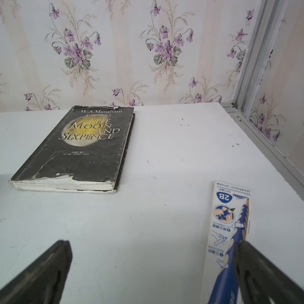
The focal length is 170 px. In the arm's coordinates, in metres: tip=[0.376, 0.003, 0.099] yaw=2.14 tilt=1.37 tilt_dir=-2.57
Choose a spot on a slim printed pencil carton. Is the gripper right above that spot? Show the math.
Slim printed pencil carton: at (231, 225)
Going straight down, the gripper lands at: (151, 302)
Error right in the image ≈ 0.088 m
Error up in the image ≈ 0.060 m
Image right, in the arm's axes = (cos(yaw), sin(yaw)) = (cos(2.14), sin(2.14)) = (-0.539, 0.842)
Image up, in the arm's axes = (-sin(yaw), cos(yaw)) = (-0.842, -0.539)
Move = error right × image right + error up × image up = 0.088 × (-0.539, 0.842) + 0.060 × (-0.842, -0.539) = (-0.098, 0.042) m
New position = tip + move = (0.376, 0.003) + (-0.098, 0.042) = (0.278, 0.045) m
Length of the move = √((-0.098)² + 0.042²) = 0.107 m
Lined up (within 0.02 m)? 0.107 ≥ 0.02, so no
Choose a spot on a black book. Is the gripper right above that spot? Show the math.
Black book: at (82, 148)
Going straight down, the gripper lands at: (151, 302)
Error right in the image ≈ -0.113 m
Error up in the image ≈ 0.185 m
Image right, in the arm's axes = (cos(yaw), sin(yaw)) = (cos(2.14), sin(2.14)) = (-0.539, 0.842)
Image up, in the arm's axes = (-sin(yaw), cos(yaw)) = (-0.842, -0.539)
Move = error right × image right + error up × image up = -0.113 × (-0.539, 0.842) + 0.185 × (-0.842, -0.539) = (-0.095, -0.195) m
New position = tip + move = (0.376, 0.003) + (-0.095, -0.195) = (0.281, -0.192) m
Length of the move = √((-0.095)² + (-0.195)²) = 0.217 m
Lined up (within 0.02 m)? 0.217 ≥ 0.02, so no
